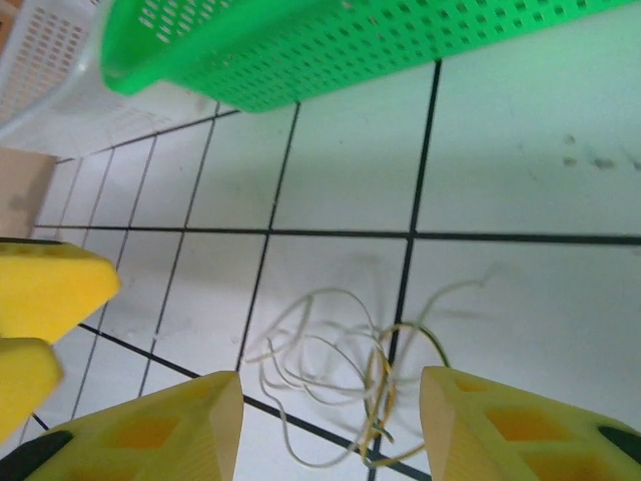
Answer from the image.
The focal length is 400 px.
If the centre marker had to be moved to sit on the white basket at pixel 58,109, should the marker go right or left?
Left.
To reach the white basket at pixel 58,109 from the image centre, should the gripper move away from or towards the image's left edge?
Towards.
